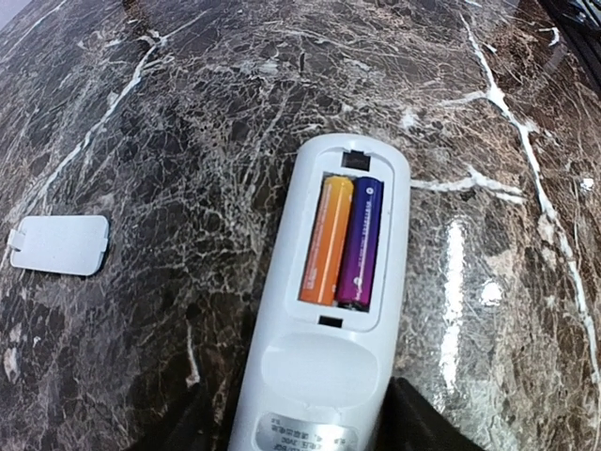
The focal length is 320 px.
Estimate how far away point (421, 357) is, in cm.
10.1
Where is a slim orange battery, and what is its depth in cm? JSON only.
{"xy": [326, 240], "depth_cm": 10.0}
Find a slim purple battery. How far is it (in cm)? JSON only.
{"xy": [360, 242], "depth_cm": 9.8}
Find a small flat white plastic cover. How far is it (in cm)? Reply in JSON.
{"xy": [58, 244], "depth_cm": 12.1}
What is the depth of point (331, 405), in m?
0.078
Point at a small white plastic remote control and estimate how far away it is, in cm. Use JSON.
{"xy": [319, 371], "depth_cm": 8.3}
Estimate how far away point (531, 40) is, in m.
0.181
